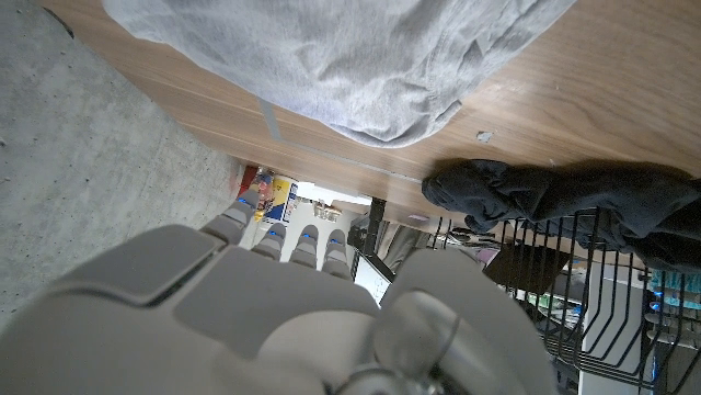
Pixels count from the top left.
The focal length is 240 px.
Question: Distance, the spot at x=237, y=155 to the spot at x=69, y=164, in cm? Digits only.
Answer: 35.4

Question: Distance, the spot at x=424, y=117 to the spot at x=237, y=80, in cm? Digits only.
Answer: 15.9

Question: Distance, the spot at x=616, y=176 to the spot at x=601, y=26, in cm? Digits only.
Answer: 19.8

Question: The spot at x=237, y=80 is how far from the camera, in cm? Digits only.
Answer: 19.6

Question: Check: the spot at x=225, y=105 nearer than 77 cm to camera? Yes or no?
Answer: yes

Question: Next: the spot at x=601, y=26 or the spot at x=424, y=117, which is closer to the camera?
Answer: spot at x=601, y=26

